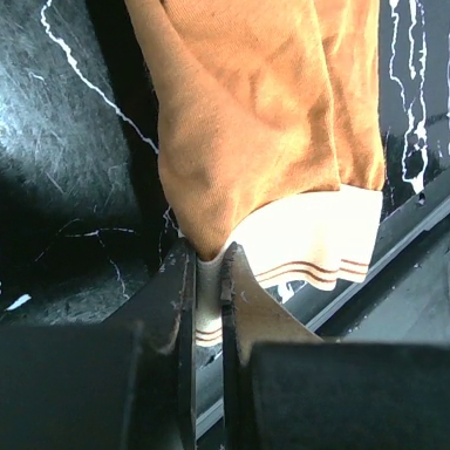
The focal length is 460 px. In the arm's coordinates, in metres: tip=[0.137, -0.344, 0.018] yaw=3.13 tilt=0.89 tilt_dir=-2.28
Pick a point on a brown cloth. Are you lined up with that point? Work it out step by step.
Brown cloth: pixel (252, 4)
Spot straight below the gripper: (192, 245)
Gap right in the image ≈ -0.001 m
Gap up in the image ≈ 0.075 m
Image right, in the arm's axes = (cos(yaw), sin(yaw)) = (cos(3.13), sin(3.13)) = (-1.000, 0.012)
Image up, in the arm's axes = (-sin(yaw), cos(yaw)) = (-0.012, -1.000)
Move = gap right × image right + gap up × image up = -0.001 × (-1.000, 0.012) + 0.075 × (-0.012, -1.000) = (0.000, -0.075) m
New position = tip + move = (0.137, -0.344) + (0.000, -0.075) = (0.137, -0.419) m
Length of the move = √(0.000² + (-0.075)²) = 0.075 m
Lined up (within 0.02 m)? 0.075 ≥ 0.02, so no
